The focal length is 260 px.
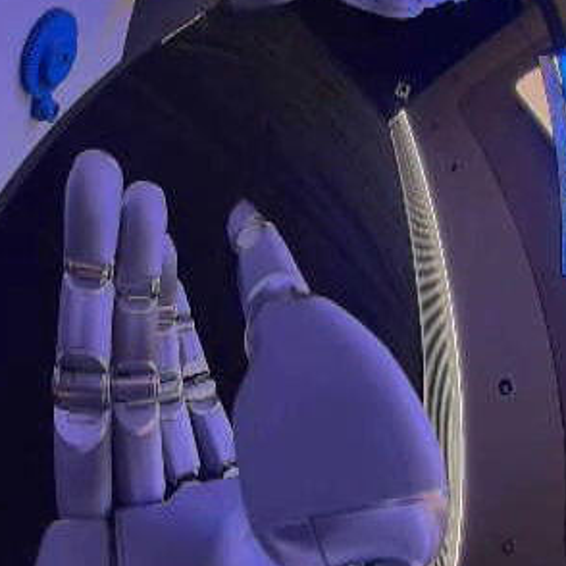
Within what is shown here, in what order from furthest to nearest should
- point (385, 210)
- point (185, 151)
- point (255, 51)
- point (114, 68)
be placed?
point (385, 210)
point (255, 51)
point (185, 151)
point (114, 68)

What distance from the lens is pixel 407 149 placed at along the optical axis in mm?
1971

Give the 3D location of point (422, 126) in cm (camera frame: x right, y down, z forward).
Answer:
(118.6, -106.7, 192.1)

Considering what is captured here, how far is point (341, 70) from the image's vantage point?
1.719 meters

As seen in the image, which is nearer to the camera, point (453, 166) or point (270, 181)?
point (270, 181)

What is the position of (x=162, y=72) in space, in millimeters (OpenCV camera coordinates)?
(-315, -487, 597)

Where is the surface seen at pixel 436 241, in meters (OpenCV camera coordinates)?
(0.995, -0.234, 1.549)

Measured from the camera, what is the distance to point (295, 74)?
1.133 meters

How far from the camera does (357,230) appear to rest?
1059 mm

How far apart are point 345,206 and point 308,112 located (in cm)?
38.3

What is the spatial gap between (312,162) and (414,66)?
1.800m

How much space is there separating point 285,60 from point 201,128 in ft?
2.473

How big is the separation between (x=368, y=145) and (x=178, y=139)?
51.27 inches

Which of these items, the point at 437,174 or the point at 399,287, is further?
the point at 437,174

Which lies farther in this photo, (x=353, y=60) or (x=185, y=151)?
(x=353, y=60)

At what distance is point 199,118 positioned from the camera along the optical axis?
640mm

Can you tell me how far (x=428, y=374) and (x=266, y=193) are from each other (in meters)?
0.987

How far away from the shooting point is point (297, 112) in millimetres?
1014

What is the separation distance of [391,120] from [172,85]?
2233mm

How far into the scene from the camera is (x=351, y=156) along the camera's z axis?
1.261 m

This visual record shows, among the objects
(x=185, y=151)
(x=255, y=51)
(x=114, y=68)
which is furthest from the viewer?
(x=255, y=51)

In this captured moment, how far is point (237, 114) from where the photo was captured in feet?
2.468

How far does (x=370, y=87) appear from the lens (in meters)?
2.030
